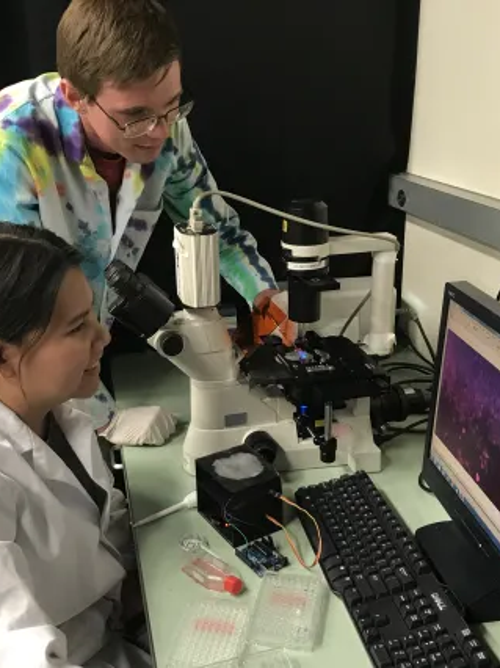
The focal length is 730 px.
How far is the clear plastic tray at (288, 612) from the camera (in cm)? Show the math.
Edges: (252, 612), (326, 612)
True span ≈ 9.8 cm
Span in the image = 326 − 252 = 74 px
Depth = focal length × true span ÷ span in the image = 730 × 9.8 ÷ 74 = 96.7 cm
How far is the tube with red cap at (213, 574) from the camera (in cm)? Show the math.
Edges: (188, 560), (242, 592)
True span ≈ 8.9 cm
Span in the image = √((242 − 188)² + (592 − 560)²) = 63 px
Depth = focal length × true span ÷ span in the image = 730 × 8.9 ÷ 63 = 103.1 cm
